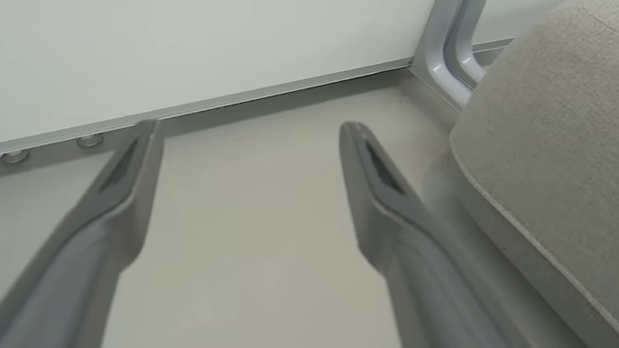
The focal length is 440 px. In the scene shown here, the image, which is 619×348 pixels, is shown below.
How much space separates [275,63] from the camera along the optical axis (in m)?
0.616

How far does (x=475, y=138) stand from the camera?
524 mm

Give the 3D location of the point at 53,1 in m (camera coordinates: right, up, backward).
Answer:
(-0.255, 0.172, -0.390)

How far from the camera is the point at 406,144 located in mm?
736

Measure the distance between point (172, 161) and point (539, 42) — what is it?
46.2cm

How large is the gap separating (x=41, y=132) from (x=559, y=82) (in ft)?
1.848

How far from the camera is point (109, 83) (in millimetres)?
497

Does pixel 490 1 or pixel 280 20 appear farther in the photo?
pixel 490 1

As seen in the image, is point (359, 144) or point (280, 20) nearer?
point (359, 144)

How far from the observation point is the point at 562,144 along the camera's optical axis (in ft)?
1.441

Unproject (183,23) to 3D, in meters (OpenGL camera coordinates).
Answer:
(-0.147, 0.178, -0.490)

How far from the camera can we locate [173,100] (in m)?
0.570

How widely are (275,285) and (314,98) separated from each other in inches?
13.97

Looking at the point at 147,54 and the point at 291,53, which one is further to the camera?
the point at 291,53

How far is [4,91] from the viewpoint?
433mm

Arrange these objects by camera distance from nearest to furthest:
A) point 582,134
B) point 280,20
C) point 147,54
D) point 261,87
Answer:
point 582,134 → point 147,54 → point 280,20 → point 261,87

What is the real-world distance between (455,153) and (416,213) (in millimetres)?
509

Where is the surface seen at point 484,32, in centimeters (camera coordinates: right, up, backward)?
(31.8, 26.1, -82.6)

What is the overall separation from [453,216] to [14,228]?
1.881ft

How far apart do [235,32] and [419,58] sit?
1.150 ft

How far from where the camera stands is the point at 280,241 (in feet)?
1.879

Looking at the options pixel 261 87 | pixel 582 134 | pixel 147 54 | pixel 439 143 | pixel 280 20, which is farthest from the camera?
pixel 439 143

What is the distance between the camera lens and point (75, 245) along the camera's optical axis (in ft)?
0.213
